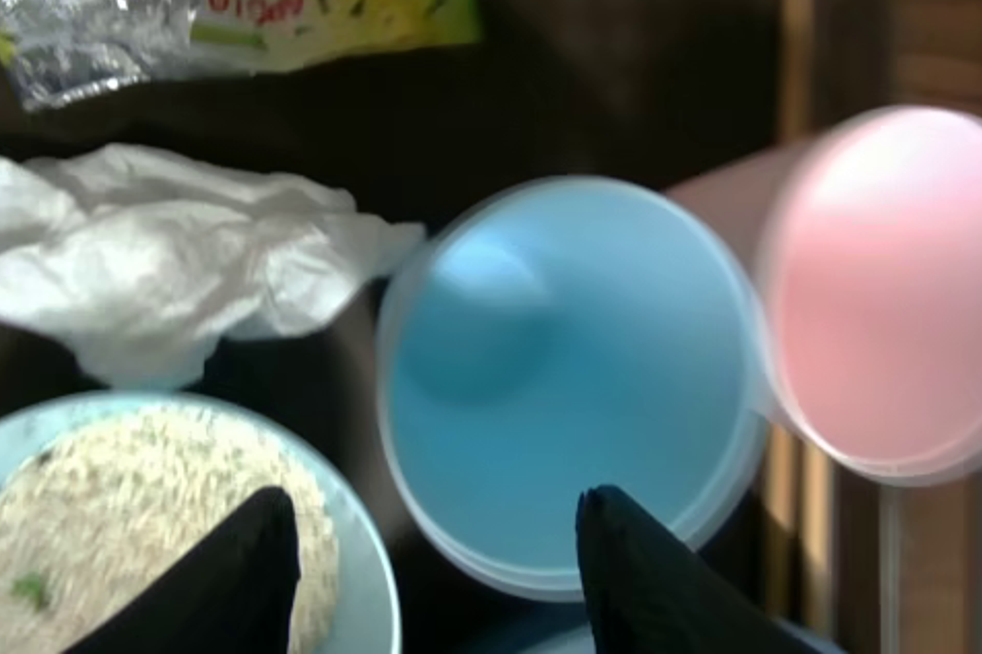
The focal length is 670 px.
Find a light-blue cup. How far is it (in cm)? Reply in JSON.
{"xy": [570, 384], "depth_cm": 17.1}
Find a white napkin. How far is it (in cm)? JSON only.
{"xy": [139, 252], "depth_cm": 16.1}
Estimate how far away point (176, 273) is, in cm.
16.3
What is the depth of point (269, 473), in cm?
17.7
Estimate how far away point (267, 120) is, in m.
0.188
